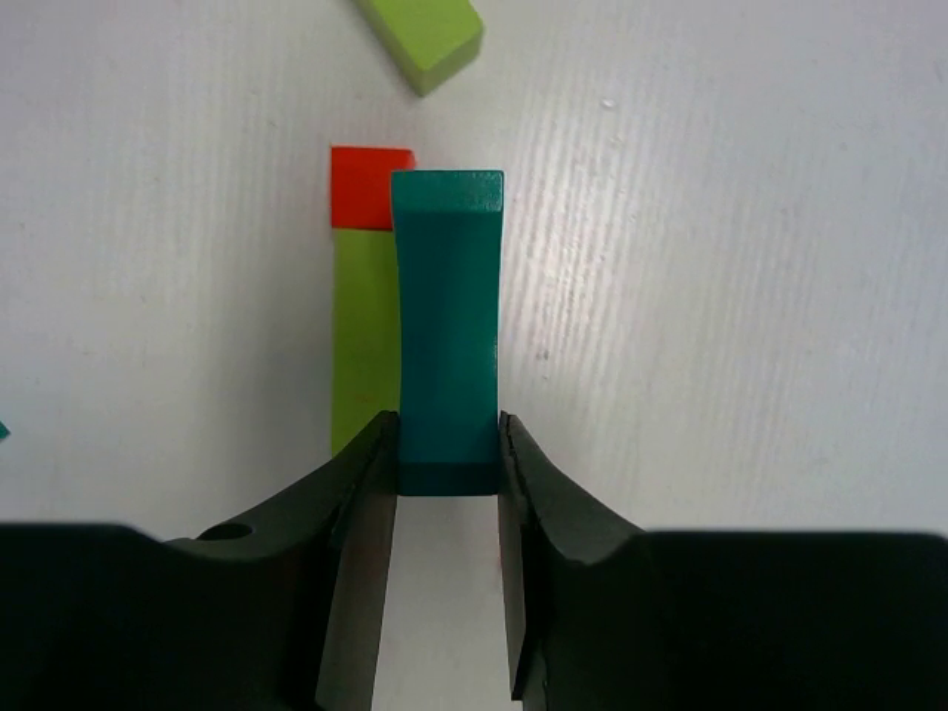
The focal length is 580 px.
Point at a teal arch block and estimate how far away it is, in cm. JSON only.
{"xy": [446, 211], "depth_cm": 12.9}
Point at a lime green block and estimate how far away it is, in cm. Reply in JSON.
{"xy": [366, 329], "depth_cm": 18.3}
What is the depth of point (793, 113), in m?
0.201
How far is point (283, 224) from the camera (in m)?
0.201
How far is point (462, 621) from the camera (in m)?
0.228
